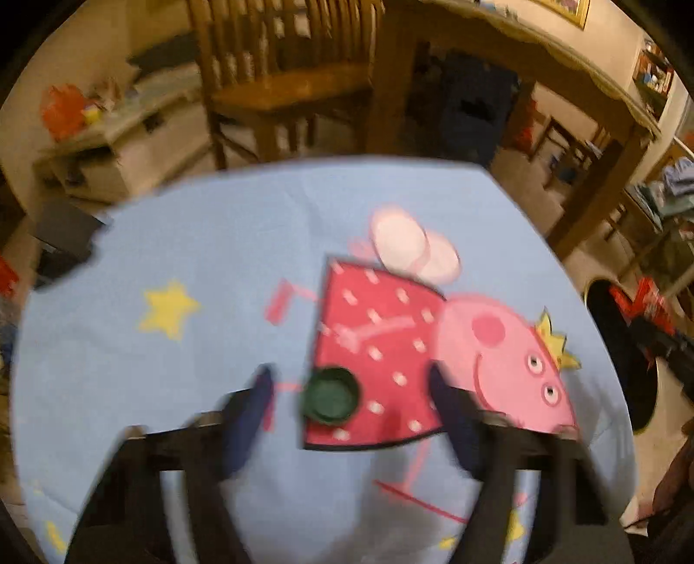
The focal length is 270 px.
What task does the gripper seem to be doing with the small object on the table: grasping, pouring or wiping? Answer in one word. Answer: Grasping
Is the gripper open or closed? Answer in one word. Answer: Open
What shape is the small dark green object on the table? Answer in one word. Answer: Round
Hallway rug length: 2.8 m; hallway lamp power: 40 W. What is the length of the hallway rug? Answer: 2.8 m
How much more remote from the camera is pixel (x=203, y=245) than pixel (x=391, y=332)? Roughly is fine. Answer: Approx. 27 millimeters.
